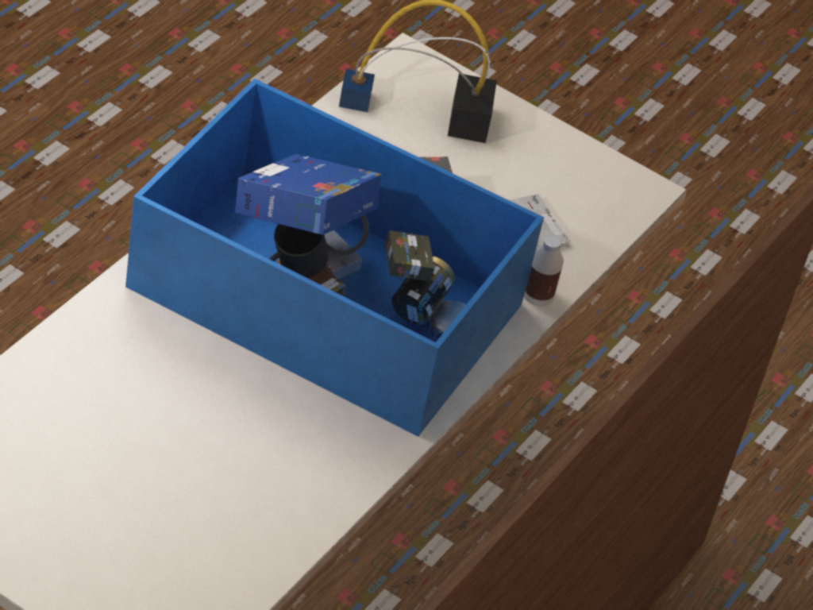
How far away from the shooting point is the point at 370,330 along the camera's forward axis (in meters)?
4.126

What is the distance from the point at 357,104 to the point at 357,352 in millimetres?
781

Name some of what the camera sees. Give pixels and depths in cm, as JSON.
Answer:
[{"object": "box", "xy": [409, 256], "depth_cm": 432.8}]

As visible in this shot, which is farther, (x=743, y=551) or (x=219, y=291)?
(x=743, y=551)

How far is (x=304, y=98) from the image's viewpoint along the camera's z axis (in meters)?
6.167

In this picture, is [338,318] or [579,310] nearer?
[338,318]

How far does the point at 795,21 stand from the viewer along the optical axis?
21.987 feet

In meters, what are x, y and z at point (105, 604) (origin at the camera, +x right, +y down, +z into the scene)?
(-0.473, 0.471, 3.874)

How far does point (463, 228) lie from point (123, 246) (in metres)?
1.471

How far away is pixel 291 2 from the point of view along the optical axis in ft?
21.104

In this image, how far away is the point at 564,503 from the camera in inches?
159.44

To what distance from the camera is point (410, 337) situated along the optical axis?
4.086 metres

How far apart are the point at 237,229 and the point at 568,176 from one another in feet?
2.223

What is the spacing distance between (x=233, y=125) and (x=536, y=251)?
595 mm

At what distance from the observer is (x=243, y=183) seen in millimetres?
4249

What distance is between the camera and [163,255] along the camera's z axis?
4272mm

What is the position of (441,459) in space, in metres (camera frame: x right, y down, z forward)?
(0.077, 0.337, 5.377)

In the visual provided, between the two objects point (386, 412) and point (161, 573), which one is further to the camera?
point (386, 412)
